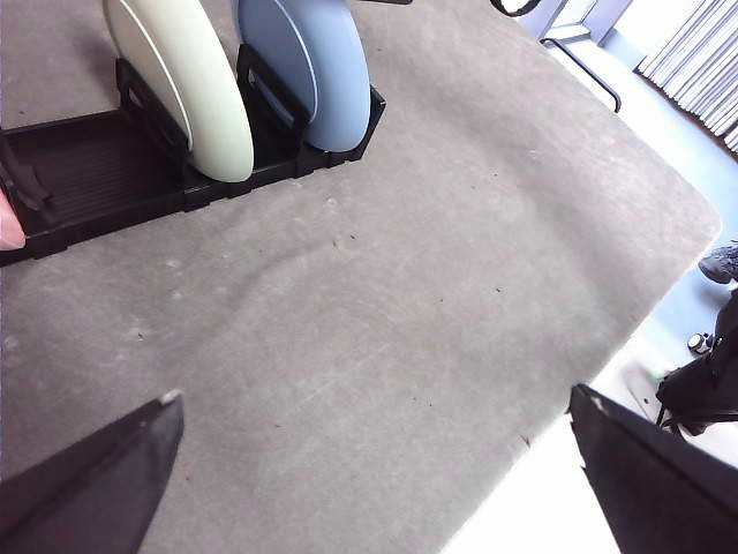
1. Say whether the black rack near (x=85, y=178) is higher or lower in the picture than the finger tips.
higher
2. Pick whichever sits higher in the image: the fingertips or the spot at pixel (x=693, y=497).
the fingertips
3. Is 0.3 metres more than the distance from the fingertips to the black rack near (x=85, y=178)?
no
